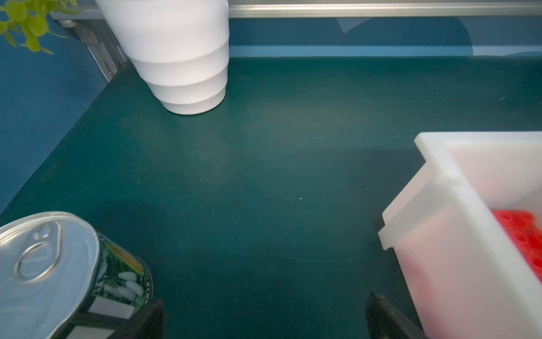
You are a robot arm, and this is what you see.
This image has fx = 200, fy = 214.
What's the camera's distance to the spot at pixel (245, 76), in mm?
321 mm

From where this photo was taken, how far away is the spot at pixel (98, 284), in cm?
9.4 cm

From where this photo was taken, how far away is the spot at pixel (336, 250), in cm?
16.1 cm

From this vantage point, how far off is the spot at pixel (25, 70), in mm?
242 mm

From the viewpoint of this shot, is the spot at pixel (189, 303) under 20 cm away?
yes

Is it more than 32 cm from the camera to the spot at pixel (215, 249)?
no

